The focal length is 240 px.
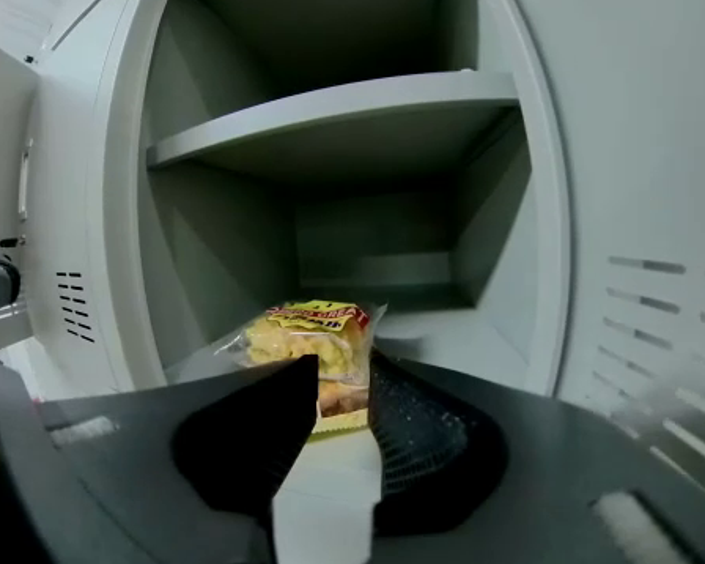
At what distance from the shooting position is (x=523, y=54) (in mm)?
59

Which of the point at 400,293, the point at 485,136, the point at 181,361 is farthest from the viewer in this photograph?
the point at 400,293

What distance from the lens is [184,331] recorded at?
22.3cm

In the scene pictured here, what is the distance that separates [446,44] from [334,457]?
0.460 meters

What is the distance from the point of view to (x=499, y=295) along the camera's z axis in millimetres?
231

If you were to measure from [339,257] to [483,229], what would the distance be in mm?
311

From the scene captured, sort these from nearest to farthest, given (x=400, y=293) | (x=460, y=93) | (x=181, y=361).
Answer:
(x=460, y=93)
(x=181, y=361)
(x=400, y=293)

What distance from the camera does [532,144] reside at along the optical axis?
72 millimetres

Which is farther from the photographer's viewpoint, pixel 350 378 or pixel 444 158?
pixel 444 158

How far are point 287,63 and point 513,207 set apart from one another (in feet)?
1.371

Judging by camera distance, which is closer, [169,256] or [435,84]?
[435,84]

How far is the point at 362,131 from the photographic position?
16.4 cm

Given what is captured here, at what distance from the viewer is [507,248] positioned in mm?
202

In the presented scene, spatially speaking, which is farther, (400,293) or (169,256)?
(400,293)

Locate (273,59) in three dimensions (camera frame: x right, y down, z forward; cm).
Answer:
(-13.3, -36.5, 27.9)

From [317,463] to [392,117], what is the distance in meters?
0.224

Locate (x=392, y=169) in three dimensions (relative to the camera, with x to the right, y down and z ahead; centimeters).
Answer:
(5.4, -14.7, 28.9)

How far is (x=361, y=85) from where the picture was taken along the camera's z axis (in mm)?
117

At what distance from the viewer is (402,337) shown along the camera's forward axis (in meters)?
0.266

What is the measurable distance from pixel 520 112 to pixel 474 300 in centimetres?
24.8

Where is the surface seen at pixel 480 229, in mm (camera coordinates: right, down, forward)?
(158, -61, 268)

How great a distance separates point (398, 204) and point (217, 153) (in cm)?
35.7

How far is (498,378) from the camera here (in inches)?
6.62
